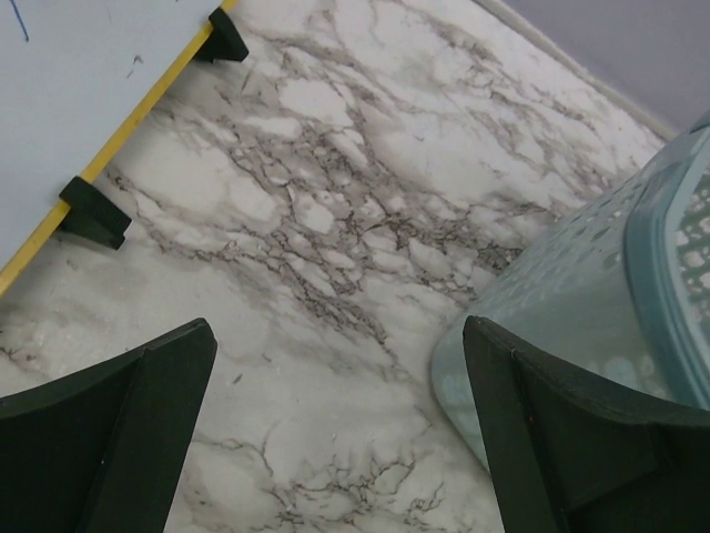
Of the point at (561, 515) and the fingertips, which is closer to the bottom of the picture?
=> The point at (561, 515) is closer to the bottom edge than the fingertips.
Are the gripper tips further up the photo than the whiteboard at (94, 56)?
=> No.
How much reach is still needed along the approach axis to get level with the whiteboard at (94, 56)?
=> The whiteboard is 139 millimeters ahead.
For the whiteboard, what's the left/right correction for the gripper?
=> Probably 123 millimeters left.
